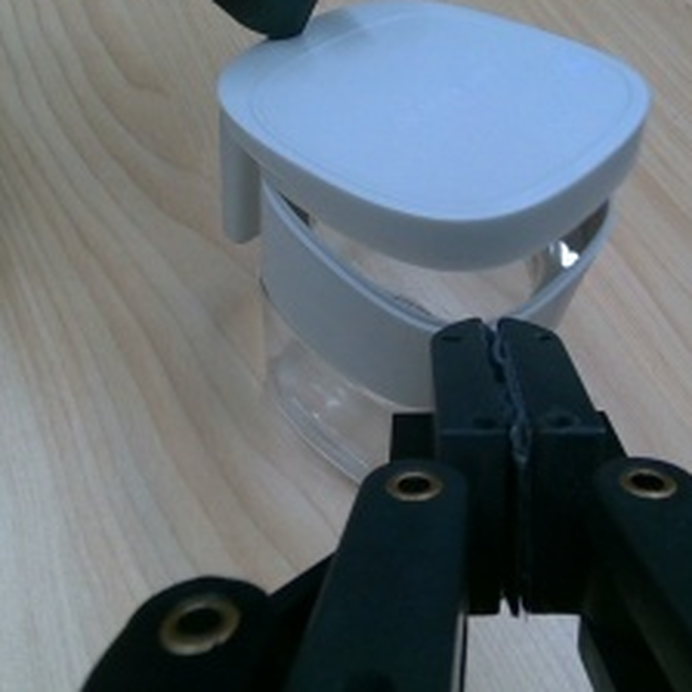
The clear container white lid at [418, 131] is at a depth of 14cm.
